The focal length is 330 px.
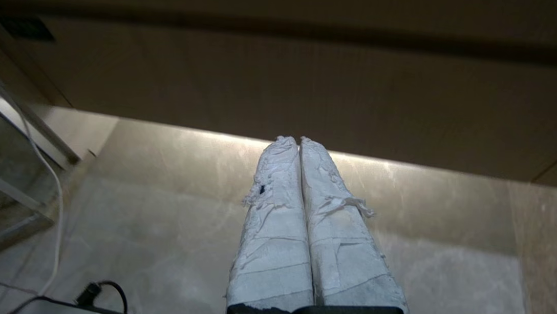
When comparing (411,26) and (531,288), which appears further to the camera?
(531,288)

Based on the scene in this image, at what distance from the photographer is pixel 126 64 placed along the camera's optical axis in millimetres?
582

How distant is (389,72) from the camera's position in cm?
48.2

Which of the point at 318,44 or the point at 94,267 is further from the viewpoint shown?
the point at 94,267

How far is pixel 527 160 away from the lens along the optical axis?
59.2 cm

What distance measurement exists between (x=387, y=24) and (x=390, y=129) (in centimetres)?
22.0

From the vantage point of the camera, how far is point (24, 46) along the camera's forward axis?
1.940 ft

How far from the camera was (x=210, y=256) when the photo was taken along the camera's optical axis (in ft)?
2.44

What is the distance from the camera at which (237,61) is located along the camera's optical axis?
0.52 m

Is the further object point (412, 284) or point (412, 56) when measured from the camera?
point (412, 284)

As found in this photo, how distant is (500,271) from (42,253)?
1.03 metres

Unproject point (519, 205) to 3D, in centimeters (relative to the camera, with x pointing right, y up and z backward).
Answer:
(56.8, -11.4, -78.2)

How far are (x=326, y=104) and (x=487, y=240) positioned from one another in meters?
0.52

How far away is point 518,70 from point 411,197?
452mm

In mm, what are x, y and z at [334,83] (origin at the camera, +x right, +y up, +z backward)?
(87, 115, -524)

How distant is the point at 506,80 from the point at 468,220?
44.4 cm

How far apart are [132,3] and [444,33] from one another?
41.6 centimetres

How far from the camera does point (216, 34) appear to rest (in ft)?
1.58

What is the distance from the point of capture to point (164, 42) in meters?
0.51

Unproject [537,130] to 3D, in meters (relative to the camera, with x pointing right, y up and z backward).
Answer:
(0.405, 0.041, -0.525)

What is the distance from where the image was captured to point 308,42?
464mm
